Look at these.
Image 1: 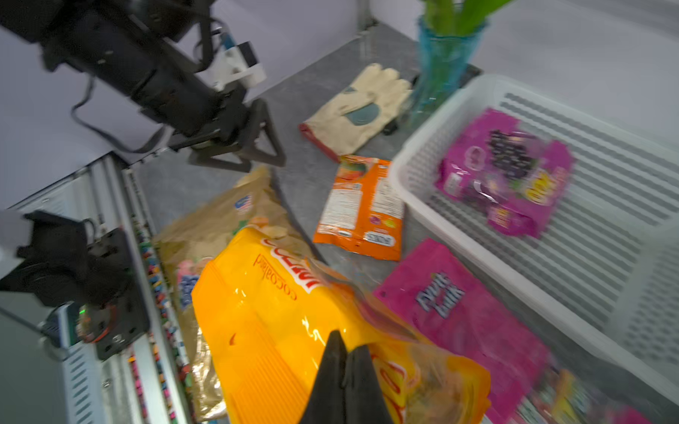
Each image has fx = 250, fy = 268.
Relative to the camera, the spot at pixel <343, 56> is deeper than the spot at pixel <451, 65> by 30.1 centimetres.
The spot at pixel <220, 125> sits 24.2 centimetres from the camera.
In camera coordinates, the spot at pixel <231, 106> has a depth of 25.2 centimetres.
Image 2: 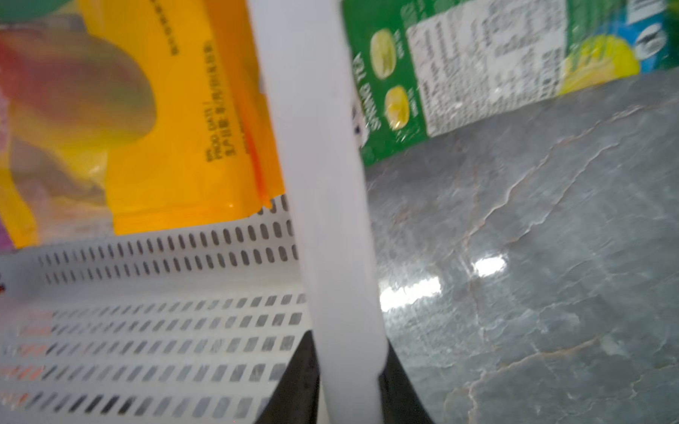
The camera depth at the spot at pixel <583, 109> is 12.3 centimetres.
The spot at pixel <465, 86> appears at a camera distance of 11.1 centimetres.
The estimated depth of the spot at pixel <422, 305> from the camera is 16.5 centimetres.
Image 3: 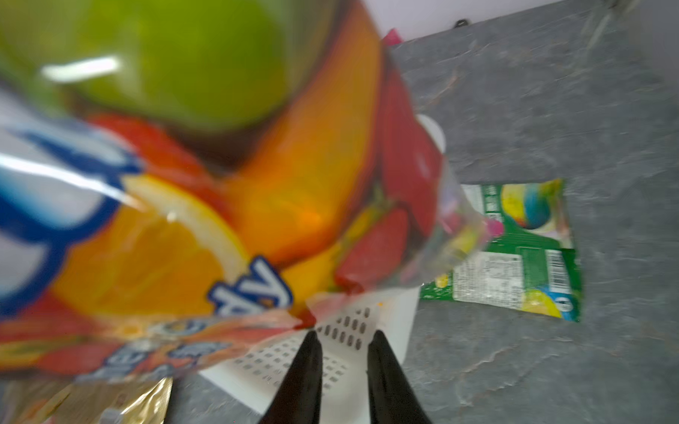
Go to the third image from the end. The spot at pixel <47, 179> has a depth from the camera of 52.6 centimetres.
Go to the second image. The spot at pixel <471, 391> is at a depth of 17.2 centimetres.
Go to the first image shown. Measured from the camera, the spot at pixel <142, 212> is 47.8 centimetres away.
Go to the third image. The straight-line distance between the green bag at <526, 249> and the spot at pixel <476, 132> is 16.6 centimetres.
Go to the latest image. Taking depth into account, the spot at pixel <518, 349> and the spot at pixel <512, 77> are 33.3 centimetres apart.
